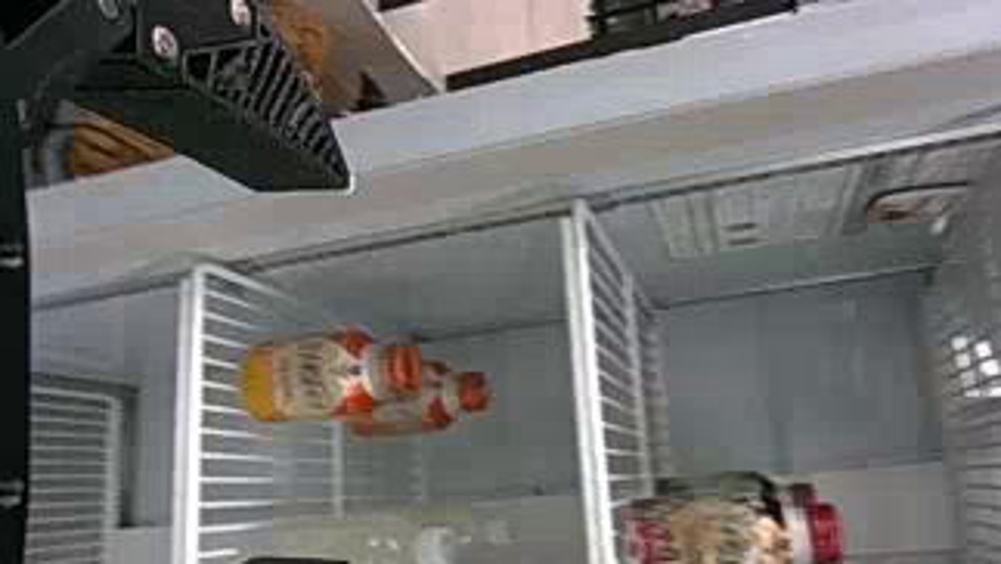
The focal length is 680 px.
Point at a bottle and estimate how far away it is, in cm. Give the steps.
Pixel: (314, 379)
Edge pixels: (242, 386), (420, 364)
Apparent size = √((420 - 242)² + (386 - 364)²) = 179 px
True size ≈ 13.0 cm
Depth = focal length × true size / apparent size = 680 × 13.0 / 179 = 49.4 cm
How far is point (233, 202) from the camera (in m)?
0.42
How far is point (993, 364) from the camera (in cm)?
51.8
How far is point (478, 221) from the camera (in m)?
0.47
